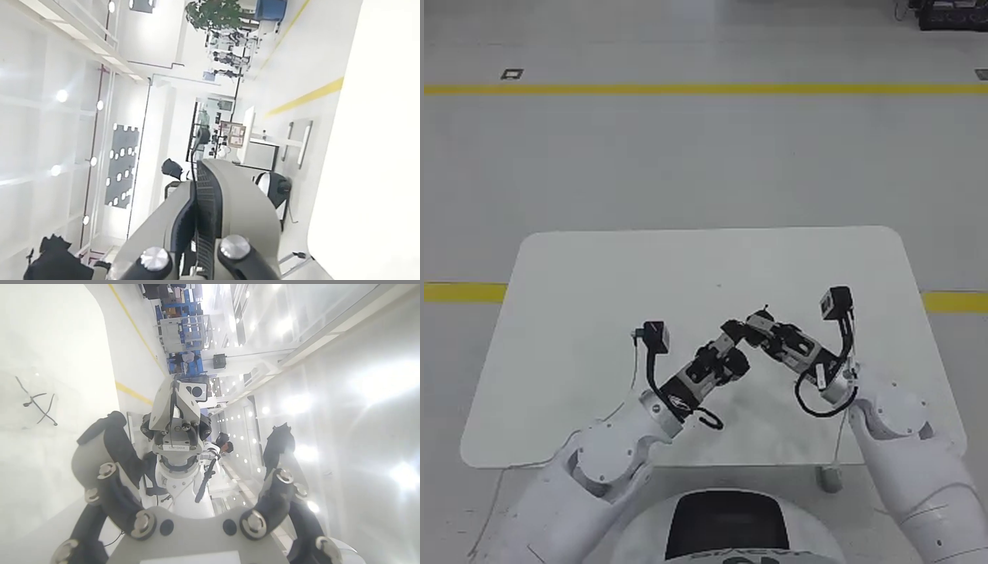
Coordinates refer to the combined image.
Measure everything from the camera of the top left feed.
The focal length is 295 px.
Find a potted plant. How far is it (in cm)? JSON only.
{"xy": [220, 12], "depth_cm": 491.8}
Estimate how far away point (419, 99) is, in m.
0.385
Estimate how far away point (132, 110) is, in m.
7.383
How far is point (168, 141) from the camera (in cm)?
736.4
